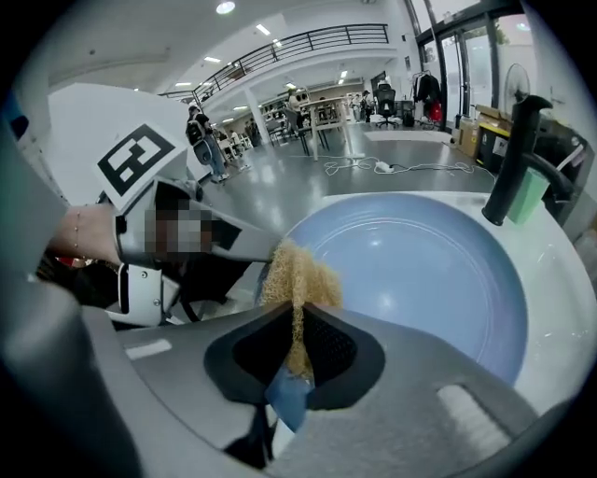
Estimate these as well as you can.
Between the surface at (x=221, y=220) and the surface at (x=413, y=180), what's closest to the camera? surface at (x=221, y=220)
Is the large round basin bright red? No, it's blue.
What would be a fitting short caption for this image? Gripper holding a tan brush by a blue basin
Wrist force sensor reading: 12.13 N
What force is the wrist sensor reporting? The wrist sensor is reporting a force of 12.13 N.
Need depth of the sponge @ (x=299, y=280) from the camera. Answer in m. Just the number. 0.11
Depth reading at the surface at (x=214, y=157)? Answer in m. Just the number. 2.26
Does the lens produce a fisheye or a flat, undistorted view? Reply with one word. Fisheye
